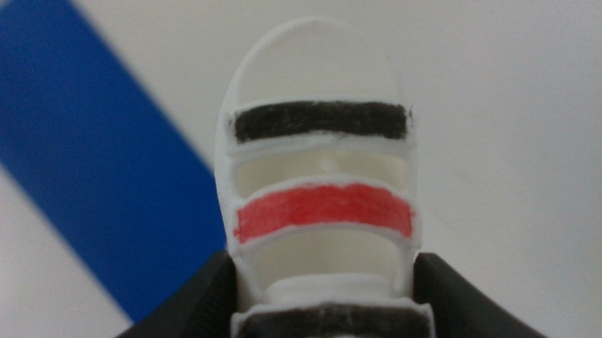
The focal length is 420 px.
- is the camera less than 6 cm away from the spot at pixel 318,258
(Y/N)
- N
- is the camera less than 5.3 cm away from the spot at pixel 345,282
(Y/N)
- N
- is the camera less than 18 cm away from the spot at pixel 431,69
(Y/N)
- N
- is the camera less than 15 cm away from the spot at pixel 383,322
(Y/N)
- Y
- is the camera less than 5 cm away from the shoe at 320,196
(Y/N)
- N
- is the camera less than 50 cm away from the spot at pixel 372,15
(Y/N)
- Y
